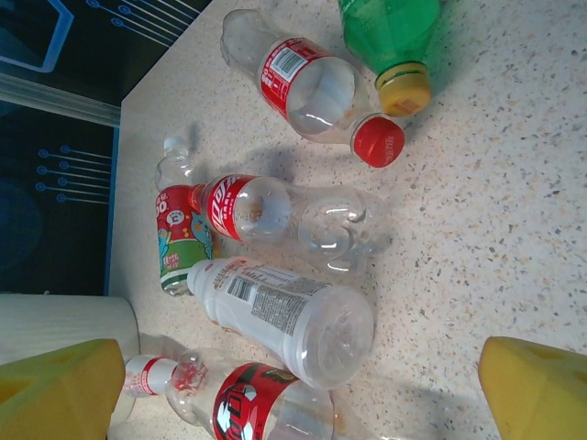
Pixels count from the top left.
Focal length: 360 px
Which vertical line of a 3x3 composition grid lies closer to the green bottle at (388, 32): right or left?
right
Hand placement for shoving the green bottle at (388, 32) toward the gripper: left or right side of it, from the camera's view?
right
